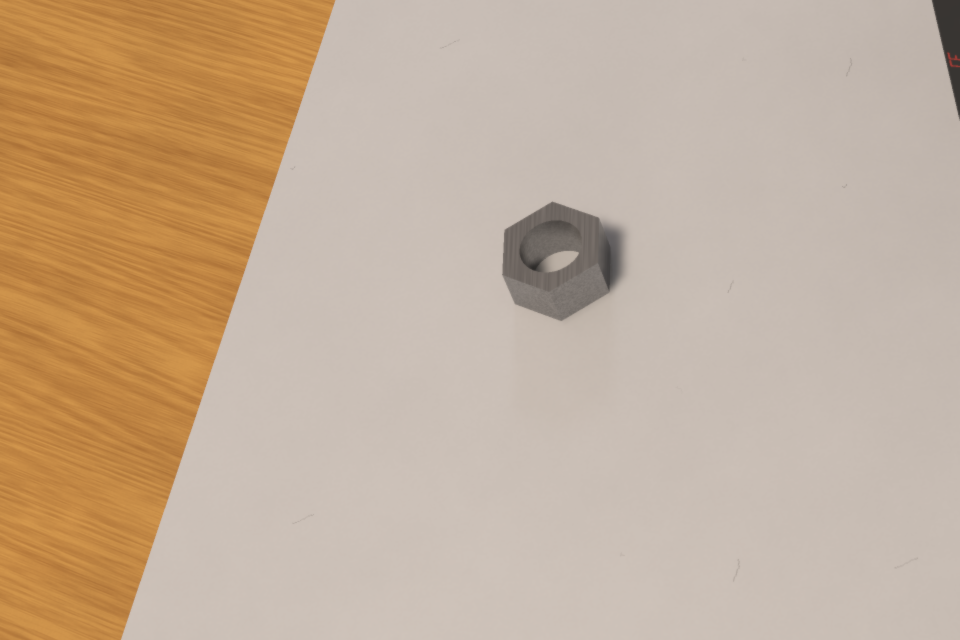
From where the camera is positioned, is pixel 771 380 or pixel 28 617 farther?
pixel 28 617

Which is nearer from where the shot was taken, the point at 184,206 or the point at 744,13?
the point at 744,13

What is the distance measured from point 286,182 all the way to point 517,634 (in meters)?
0.13

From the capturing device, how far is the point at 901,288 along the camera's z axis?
0.62 m

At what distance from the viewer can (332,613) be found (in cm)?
60.9

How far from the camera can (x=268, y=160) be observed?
1.05 meters

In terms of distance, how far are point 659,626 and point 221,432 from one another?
0.10m

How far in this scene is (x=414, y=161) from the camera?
2.196ft

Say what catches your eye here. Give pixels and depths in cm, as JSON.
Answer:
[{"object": "nut", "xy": [549, 240], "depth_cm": 64.2}]

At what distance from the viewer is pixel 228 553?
0.62 meters

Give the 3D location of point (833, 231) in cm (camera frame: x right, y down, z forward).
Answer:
(6.9, -1.7, 63.1)

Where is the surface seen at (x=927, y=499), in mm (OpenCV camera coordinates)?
(82, 33, 590)

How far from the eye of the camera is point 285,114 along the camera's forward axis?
3.494ft

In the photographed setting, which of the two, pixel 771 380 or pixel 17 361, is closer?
pixel 771 380

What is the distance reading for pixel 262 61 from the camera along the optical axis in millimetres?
1082

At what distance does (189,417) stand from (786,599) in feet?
1.45

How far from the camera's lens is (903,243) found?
0.62m

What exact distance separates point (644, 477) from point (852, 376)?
0.04 metres
